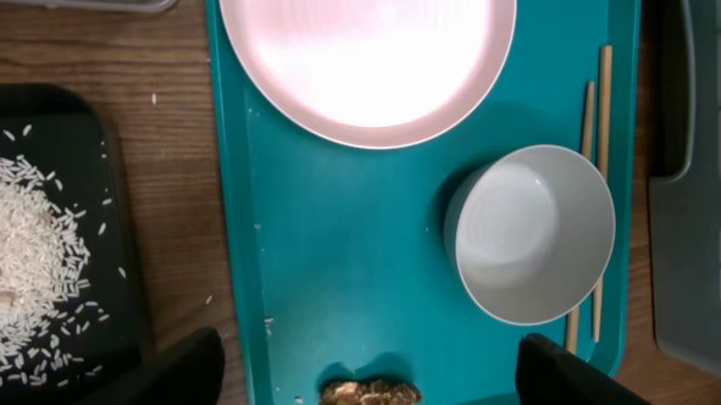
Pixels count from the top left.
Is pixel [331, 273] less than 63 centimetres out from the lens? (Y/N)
Y
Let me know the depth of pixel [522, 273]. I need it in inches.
11.9 inches
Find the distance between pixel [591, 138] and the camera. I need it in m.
0.302 metres
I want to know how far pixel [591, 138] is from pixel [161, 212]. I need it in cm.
31.4 centimetres
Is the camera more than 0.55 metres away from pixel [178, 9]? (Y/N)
N
